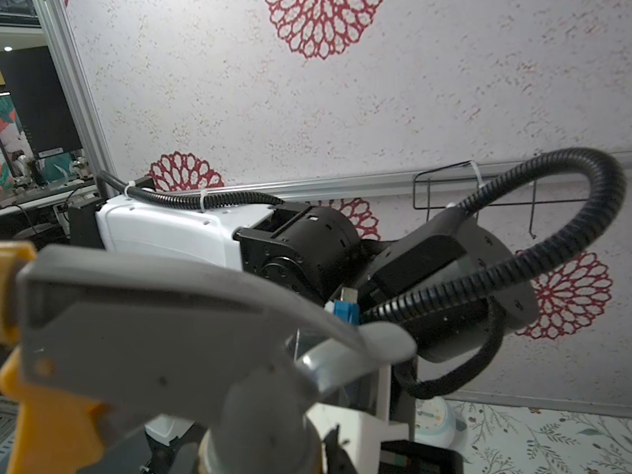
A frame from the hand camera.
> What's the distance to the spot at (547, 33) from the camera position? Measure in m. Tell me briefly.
About 0.539 metres from the camera.
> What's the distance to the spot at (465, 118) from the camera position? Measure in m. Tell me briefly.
About 0.591 metres from the camera.
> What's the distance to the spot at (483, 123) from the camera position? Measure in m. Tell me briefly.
About 0.589 metres from the camera.
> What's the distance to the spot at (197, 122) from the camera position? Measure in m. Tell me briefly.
About 0.672 metres from the camera.
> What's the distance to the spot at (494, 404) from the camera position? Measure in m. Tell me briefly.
About 0.674 metres from the camera.
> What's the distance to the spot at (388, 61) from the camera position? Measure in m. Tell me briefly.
About 0.582 metres from the camera.
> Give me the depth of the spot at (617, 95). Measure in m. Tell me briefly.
Close to 0.551 metres.
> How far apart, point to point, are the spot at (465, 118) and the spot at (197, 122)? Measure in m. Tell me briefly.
roughly 0.440 metres
